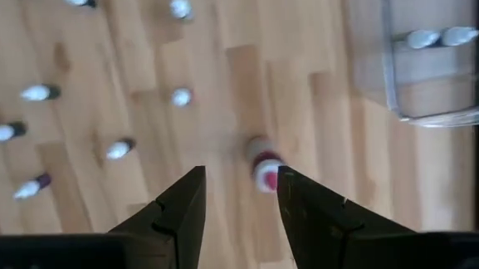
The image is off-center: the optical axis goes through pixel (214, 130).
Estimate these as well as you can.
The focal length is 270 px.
### Determine where the small white-capped bottle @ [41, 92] lies with respect to the gripper's fingertips, reporting x, y, z in meters with camera axes x right, y up, z backward.
[-0.207, 0.062, -0.192]

